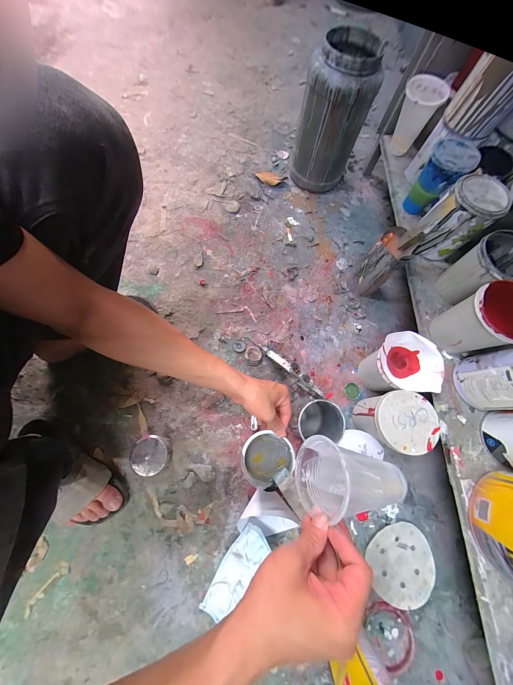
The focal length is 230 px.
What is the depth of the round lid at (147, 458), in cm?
49.0
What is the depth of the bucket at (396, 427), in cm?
48.5
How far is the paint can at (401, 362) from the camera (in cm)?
51.4
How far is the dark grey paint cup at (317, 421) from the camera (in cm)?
44.8
